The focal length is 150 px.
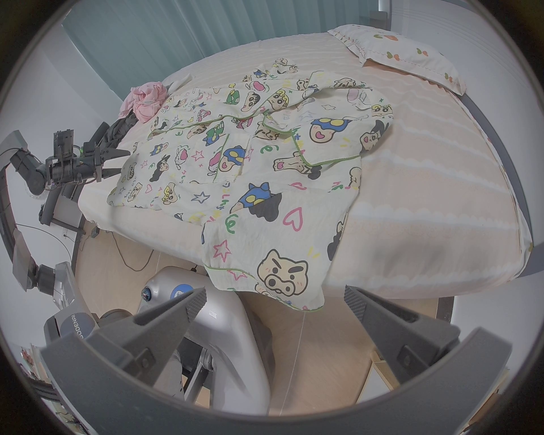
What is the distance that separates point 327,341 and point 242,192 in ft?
1.967

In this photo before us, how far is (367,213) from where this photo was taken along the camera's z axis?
13.8 cm

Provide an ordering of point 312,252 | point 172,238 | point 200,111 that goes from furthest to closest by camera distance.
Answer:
point 200,111 > point 172,238 > point 312,252

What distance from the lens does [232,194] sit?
0.560 ft

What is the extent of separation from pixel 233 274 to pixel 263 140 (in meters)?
0.177

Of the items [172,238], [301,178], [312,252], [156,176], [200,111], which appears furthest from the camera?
[200,111]

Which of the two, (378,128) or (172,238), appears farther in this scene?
(172,238)

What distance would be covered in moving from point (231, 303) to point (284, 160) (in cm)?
34.1

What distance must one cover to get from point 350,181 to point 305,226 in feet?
0.225

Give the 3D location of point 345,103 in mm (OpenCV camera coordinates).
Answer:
(121, -188, 187)

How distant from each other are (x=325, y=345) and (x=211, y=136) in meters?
0.717

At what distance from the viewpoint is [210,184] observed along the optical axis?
0.621 feet

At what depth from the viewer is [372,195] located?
142mm

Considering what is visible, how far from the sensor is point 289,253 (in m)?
0.132

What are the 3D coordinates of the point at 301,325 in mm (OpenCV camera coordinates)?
(112, 398, 462)

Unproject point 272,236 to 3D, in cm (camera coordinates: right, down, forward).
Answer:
(0.1, 1.9, 14.0)

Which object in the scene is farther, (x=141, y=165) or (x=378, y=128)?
(x=141, y=165)

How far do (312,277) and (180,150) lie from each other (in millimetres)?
311

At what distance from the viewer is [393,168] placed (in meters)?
0.146

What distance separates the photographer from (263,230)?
0.473ft

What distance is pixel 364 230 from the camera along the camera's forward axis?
13.6cm

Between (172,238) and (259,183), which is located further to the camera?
(172,238)

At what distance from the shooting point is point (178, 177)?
8.62 inches
